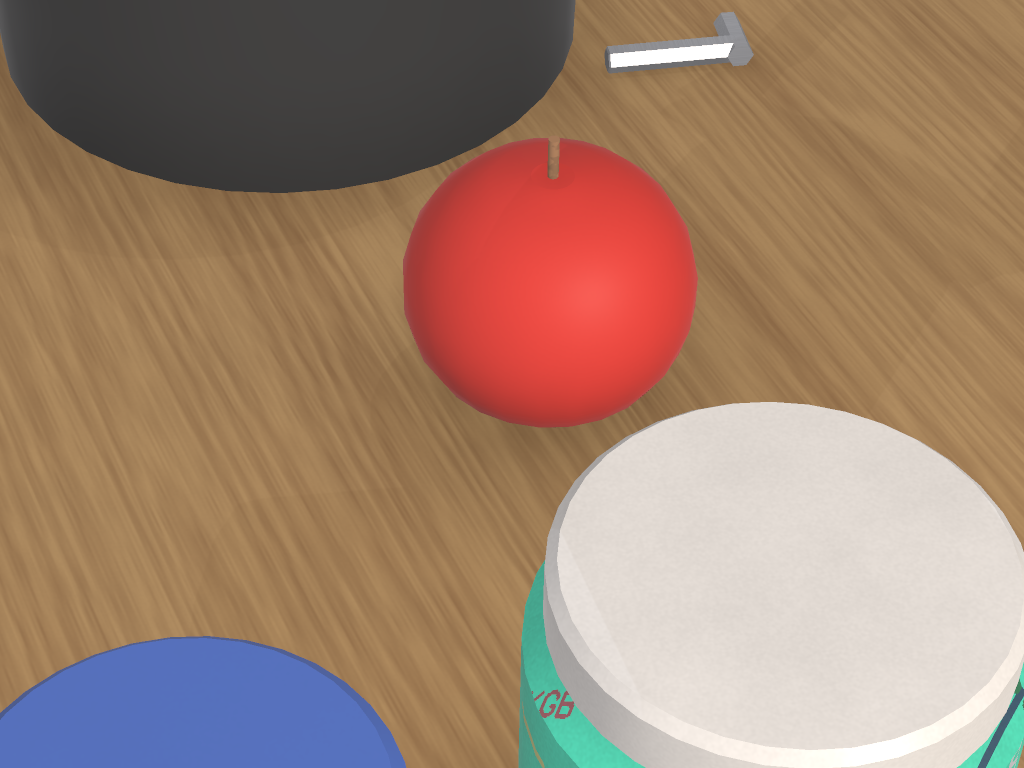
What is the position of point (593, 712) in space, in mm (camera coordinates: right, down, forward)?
(13, 52, 351)

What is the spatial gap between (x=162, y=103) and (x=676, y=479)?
24.3 centimetres

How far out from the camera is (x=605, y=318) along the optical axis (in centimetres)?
48.0

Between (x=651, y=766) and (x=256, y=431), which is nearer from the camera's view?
(x=651, y=766)

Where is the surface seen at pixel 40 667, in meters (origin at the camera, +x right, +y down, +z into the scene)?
(-0.099, 0.060, 0.466)

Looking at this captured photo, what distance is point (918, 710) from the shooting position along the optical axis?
0.339 meters

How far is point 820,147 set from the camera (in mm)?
601

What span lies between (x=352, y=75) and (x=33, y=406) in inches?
4.60

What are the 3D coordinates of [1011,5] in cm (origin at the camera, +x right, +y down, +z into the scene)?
(14.7, -11.2, 65.2)

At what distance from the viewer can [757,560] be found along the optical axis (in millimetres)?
362

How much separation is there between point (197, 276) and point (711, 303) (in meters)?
0.130

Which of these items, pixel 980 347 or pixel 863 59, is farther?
pixel 863 59

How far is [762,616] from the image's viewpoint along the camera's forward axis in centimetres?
35.3

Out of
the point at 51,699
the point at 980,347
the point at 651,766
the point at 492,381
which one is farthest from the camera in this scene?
the point at 980,347

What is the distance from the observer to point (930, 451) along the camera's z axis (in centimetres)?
38.0

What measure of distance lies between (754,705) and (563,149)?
0.625ft

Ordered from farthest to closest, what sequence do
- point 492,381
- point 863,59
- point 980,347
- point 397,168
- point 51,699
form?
point 863,59
point 397,168
point 980,347
point 492,381
point 51,699

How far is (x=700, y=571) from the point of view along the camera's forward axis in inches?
14.16

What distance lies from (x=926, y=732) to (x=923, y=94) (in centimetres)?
31.7

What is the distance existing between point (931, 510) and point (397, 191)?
0.248 m

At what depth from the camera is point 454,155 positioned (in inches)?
23.44

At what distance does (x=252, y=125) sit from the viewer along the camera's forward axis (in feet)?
1.863
